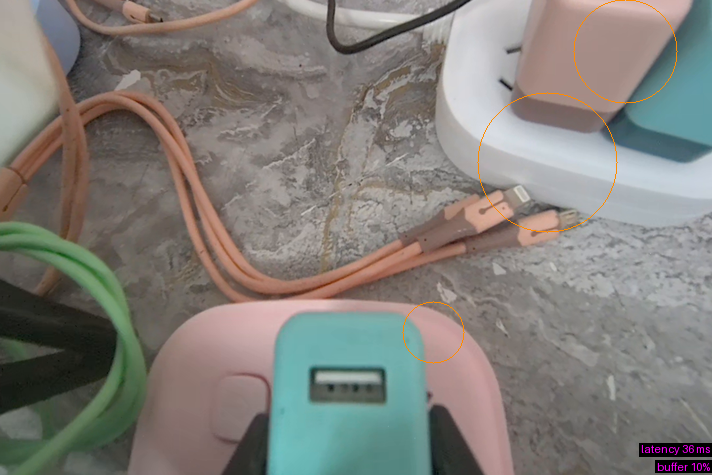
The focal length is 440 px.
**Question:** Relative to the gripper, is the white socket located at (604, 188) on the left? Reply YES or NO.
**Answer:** NO

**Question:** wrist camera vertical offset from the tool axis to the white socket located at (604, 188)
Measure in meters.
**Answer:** Should be 0.027 m up.

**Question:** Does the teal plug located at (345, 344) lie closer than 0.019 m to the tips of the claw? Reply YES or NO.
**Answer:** NO

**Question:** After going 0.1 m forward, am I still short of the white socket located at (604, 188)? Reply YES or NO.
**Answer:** NO

